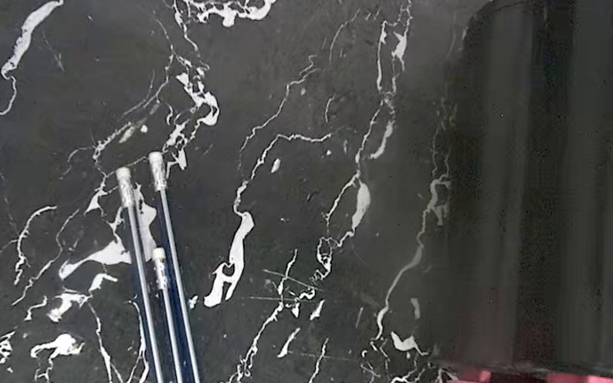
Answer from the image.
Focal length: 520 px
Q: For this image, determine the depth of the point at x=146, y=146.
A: The camera is 27.0 cm from the point at x=146, y=146.
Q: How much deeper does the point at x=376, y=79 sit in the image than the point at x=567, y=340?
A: Just about 12.8 cm.
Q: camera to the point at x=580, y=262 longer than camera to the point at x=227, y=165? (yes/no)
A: No.
